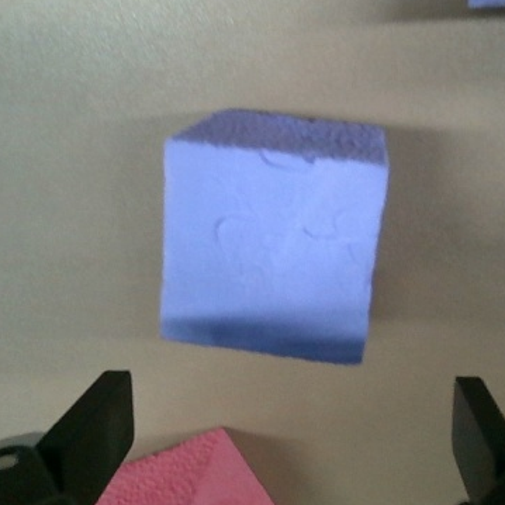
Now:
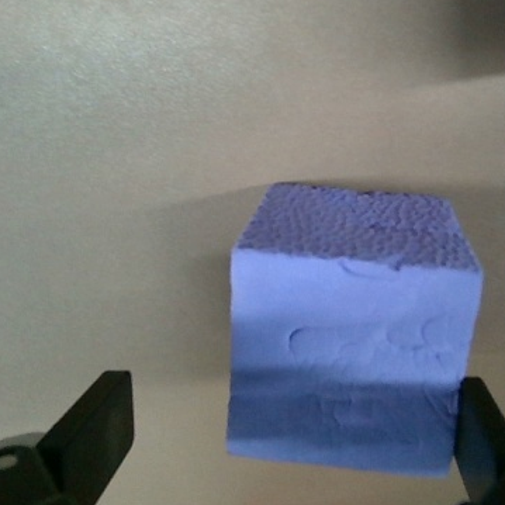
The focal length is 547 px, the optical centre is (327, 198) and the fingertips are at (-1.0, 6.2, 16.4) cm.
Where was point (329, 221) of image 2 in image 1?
[264, 131]
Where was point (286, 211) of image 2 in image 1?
[226, 123]
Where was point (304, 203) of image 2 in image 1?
[246, 120]
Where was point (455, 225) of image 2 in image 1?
[379, 142]
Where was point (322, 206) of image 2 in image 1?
[262, 122]
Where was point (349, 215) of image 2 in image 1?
[284, 130]
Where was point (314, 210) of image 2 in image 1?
[253, 124]
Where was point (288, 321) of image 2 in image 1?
[215, 210]
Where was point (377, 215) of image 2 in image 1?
[310, 131]
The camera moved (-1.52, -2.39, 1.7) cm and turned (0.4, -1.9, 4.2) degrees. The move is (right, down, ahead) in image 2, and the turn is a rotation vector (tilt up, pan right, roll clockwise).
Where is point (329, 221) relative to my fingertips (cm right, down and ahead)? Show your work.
Match in image 1: (264, 131)
Lens distortion: small
Corrected for the turn = (264, 131) rotated by (-0.4, 1.9, -4.2) degrees = (278, 139)
Parallax in y = 139 - 221 = -82 px
Pixels from centre = 139 - 198 = -59 px
Depth = (focal length · move down - pixels from centre · move ahead) / parallax = (547 · (-2.39) - (-59) · 1.7) / (-82) = (-1307.33 - (-100.3)) / (-82) = -1207.03 / (-82) = 14.7 cm
Right of the camera = (x - centre x) · depth / focal length = (329 - 327) · 14.7 / 547 = 0.1 cm
Down from the camera = (y - centre y) · depth / focal length = (221 - 198) · 14.7 / 547 = 0.6 cm
Offset = (right, down, depth) - fingertips = (0.1, 0.6, 14.7) - (-1.0, 6.2, 16.4) = (1.1, -5.6, -1.7) cm
Between the fingers? no
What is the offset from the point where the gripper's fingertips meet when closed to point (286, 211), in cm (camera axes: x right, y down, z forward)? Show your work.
Match in image 1: (226, 123)
Lens distortion: small
Corrected for the turn = (226, 123) rotated by (-0.4, 1.9, -4.2) degrees = (240, 134)
Parallax in y = 134 - 211 = -77 px
Pixels from centre = 134 - 198 = -64 px
Depth = (focal length · move down - pixels from centre · move ahead) / parallax = (547 · (-2.39) - (-64) · 1.7) / (-77) = (-1307.33 - (-108.8)) / (-77) = -1198.53 / (-77) = 15.6 cm
Right of the camera = (x - centre x) · depth / focal length = (286 - 327) · 15.6 / 547 = -1.2 cm
Down from the camera = (y - centre y) · depth / focal length = (211 - 198) · 15.6 / 547 = 0.4 cm
Offset = (right, down, depth) - fingertips = (-1.2, 0.4, 15.6) - (-1.0, 6.2, 16.4) = (-0.2, -5.8, -0.8) cm
Between the fingers? no
